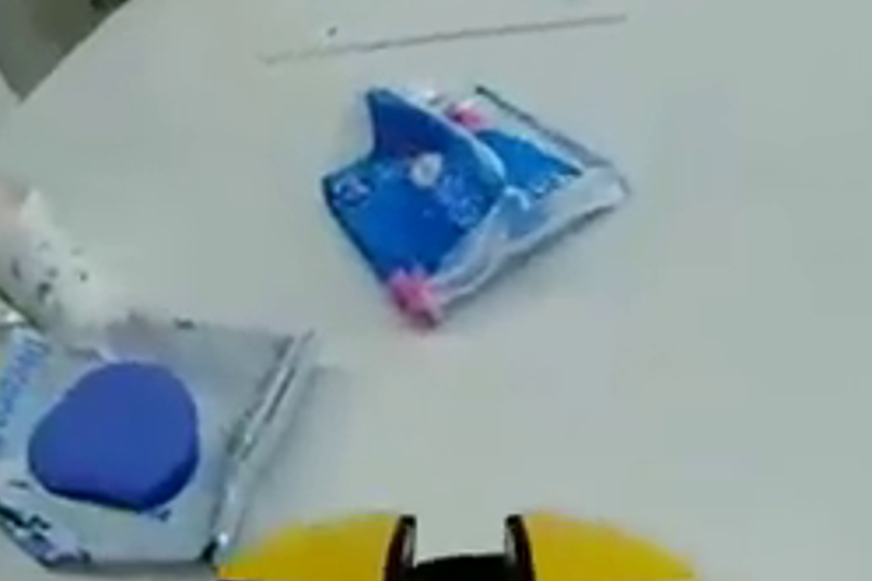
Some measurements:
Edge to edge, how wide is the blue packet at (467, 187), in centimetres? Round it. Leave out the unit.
11
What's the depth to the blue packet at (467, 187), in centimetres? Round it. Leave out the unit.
33
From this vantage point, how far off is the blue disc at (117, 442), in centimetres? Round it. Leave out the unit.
30
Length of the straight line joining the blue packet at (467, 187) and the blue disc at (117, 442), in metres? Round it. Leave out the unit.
0.20
